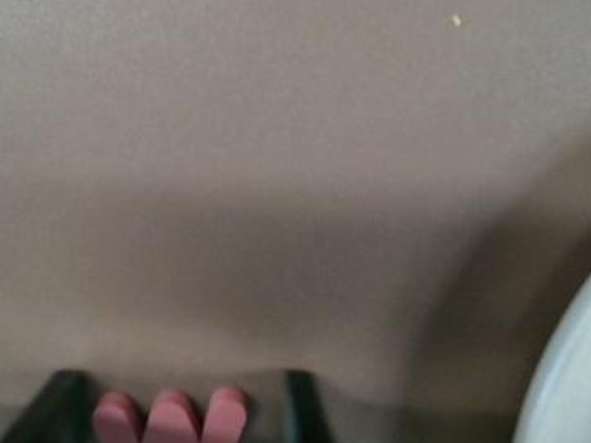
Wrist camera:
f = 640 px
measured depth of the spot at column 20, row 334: 14.8 cm
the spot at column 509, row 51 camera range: 15.0 cm
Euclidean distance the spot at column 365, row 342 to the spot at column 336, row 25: 7.6 cm
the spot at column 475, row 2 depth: 14.7 cm
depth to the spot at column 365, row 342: 15.9 cm
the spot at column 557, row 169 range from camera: 15.6 cm
